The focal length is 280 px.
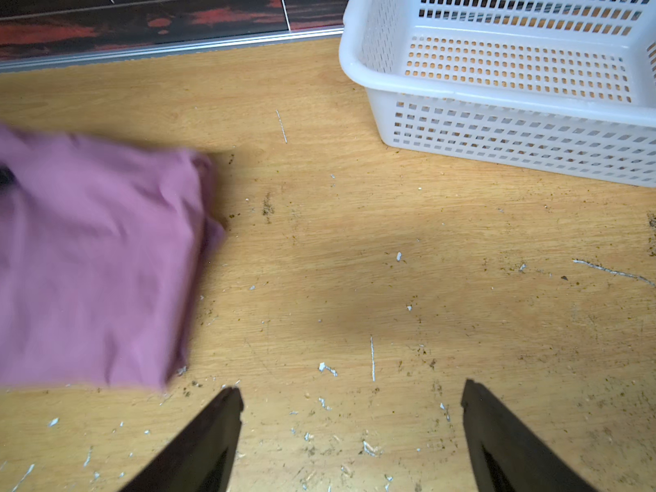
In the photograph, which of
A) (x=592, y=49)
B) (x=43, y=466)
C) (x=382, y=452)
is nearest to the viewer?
(x=382, y=452)

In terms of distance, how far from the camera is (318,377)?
22.3 centimetres

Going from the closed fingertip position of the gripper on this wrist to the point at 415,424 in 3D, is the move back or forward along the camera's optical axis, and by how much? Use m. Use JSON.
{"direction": "forward", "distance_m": 0.109}

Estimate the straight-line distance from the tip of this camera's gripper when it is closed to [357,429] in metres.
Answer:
0.138

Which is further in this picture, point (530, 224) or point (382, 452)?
point (530, 224)

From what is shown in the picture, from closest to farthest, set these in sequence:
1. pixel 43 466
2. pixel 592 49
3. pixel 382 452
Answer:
1. pixel 382 452
2. pixel 43 466
3. pixel 592 49

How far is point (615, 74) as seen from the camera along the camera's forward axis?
0.305 m

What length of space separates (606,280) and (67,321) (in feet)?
1.489

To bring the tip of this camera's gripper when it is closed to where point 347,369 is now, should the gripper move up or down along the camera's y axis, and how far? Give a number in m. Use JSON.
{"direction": "down", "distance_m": 0.043}

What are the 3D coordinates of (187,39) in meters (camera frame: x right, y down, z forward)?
(-0.207, -0.285, 0.417)

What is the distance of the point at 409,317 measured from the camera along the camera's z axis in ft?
0.765

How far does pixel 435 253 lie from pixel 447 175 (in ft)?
0.276

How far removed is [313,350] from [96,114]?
15.54 inches

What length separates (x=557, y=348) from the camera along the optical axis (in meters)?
0.213

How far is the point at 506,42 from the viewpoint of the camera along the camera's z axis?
1.108 feet

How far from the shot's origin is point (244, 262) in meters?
0.267

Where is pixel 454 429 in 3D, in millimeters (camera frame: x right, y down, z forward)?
(94, 127, 200)

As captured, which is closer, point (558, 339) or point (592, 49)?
point (558, 339)

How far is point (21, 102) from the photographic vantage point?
390 millimetres

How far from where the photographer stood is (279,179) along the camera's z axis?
29.9cm

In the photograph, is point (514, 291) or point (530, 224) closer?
point (514, 291)

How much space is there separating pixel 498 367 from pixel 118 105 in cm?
50.6

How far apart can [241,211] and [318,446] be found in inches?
8.16

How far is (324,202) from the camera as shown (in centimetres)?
28.4

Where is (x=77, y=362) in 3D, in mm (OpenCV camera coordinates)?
(-197, 85, 228)

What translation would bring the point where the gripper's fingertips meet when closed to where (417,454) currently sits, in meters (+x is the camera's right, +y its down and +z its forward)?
(0.060, 0.091, 0.102)

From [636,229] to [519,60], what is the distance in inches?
8.71
